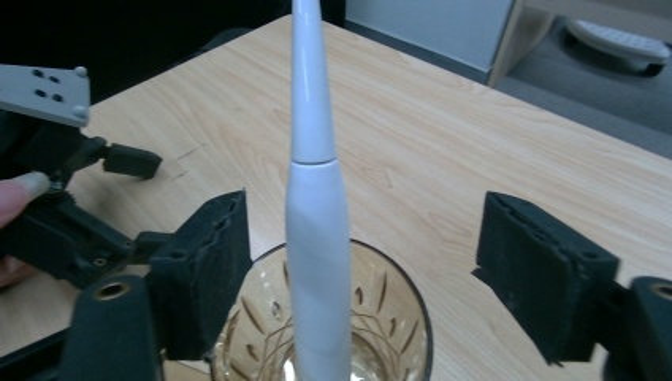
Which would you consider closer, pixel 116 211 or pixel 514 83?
pixel 116 211

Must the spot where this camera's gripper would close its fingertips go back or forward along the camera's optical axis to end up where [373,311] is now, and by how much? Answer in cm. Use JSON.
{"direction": "forward", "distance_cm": 6.4}

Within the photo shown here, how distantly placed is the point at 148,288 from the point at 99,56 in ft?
4.486

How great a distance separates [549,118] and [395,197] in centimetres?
18.9

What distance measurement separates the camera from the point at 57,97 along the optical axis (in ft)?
0.591

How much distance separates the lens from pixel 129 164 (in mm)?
282

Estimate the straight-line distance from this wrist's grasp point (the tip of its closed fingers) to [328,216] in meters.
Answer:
0.011

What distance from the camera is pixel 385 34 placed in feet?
4.841

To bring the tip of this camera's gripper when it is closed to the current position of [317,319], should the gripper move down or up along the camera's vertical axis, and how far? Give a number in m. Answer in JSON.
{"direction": "down", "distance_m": 0.040}

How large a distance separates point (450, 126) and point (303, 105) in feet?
0.858

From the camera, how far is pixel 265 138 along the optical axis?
0.330 metres

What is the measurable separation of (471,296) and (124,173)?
28.6 centimetres

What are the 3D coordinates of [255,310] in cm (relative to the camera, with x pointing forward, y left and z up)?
(14.8, 3.4, -5.1)

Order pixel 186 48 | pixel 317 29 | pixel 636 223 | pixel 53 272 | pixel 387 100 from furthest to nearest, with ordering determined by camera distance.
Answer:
pixel 186 48 > pixel 387 100 > pixel 636 223 > pixel 53 272 > pixel 317 29

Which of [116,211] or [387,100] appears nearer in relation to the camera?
[116,211]

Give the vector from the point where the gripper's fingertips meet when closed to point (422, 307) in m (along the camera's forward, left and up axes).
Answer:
(0.011, -0.022, -0.033)

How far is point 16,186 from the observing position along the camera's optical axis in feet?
0.564

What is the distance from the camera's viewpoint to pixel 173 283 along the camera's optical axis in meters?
0.065

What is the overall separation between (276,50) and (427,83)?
195 millimetres

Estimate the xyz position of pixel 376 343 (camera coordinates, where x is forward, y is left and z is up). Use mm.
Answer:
(196, -24, -87)

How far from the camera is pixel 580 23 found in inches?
55.01

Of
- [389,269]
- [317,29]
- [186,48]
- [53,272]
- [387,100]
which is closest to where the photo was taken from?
[317,29]

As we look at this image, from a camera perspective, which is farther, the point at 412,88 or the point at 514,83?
the point at 514,83

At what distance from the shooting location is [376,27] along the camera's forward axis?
1487 millimetres

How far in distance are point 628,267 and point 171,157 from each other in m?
0.373

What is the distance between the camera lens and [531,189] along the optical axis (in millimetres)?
282

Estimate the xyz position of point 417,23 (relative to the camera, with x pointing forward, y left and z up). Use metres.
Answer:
(1.350, -0.328, 0.664)
